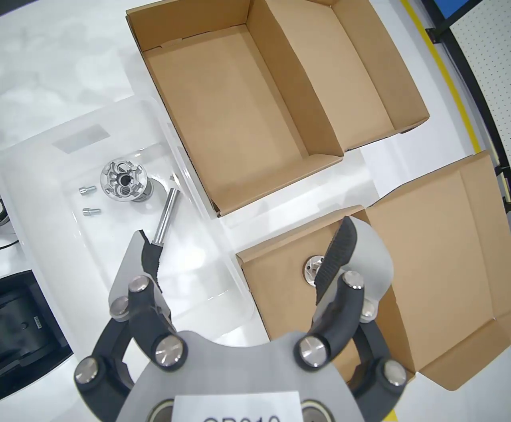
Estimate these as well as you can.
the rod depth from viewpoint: 12.3 inches
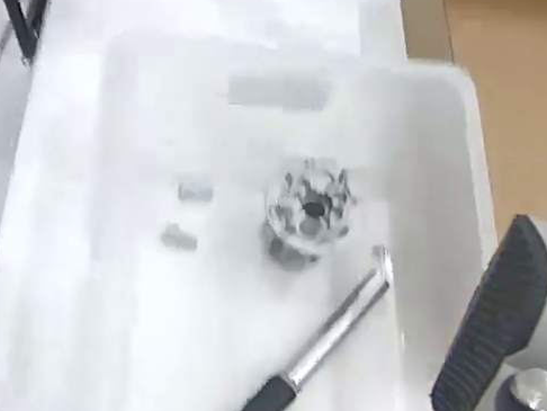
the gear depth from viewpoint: 12.0 inches
